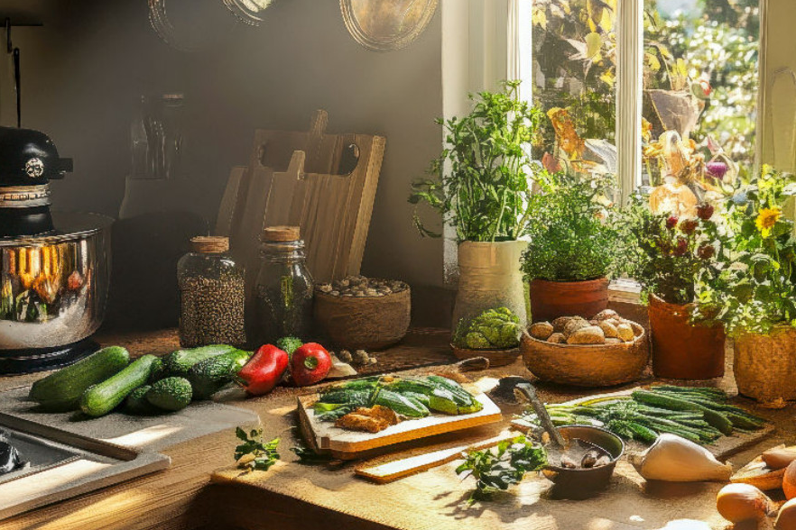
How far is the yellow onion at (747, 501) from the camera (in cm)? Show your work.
Endpoints: (715, 504), (772, 504)
Physical span ≈ 7.1 cm
Span in the image = 772 - 715 = 57 px
Focal length ≈ 1190 px
Depth = focal length * physical span / span in the image = 1190 * 7.1 / 57 = 148.2 cm
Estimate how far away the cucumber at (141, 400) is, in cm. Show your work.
Endpoints: (122, 408), (156, 408)
Physical span ≈ 5.4 cm
Span in the image = 156 - 122 = 34 px
Depth = focal length * physical span / span in the image = 1190 * 5.4 / 34 = 189.0 cm
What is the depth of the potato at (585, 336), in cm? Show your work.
Endpoints: (566, 338), (605, 337)
Physical span ≈ 6.5 cm
Span in the image = sqrt((605 - 566)^2 + (338 - 337)^2) = 39 px
Depth = focal length * physical span / span in the image = 1190 * 6.5 / 39 = 198.3 cm
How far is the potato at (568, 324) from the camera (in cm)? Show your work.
Endpoints: (554, 329), (588, 321)
Physical span ≈ 6.2 cm
Span in the image = sqrt((588 - 554)^2 + (329 - 321)^2) = 35 px
Depth = focal length * physical span / span in the image = 1190 * 6.2 / 35 = 210.8 cm
